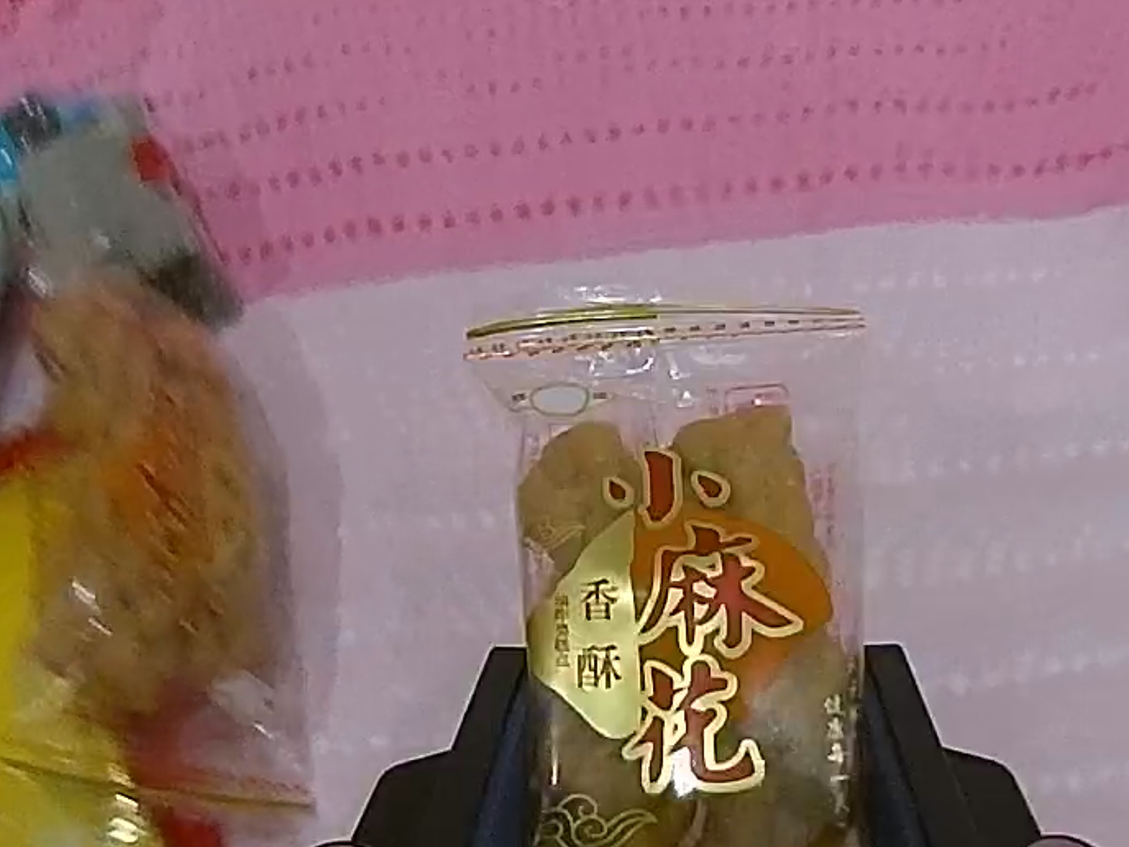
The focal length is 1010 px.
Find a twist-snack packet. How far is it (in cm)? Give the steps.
Location: (685, 447)
Edges: (531, 670), (859, 657)
Apparent span = √((859 − 531)² + (670 − 657)²) = 328 px
True span ≈ 3.5 cm
Depth = focal length × true span / apparent span = 1010 × 3.5 / 328 = 10.8 cm
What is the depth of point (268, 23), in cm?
24.8
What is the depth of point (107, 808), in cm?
12.5
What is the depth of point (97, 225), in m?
0.183
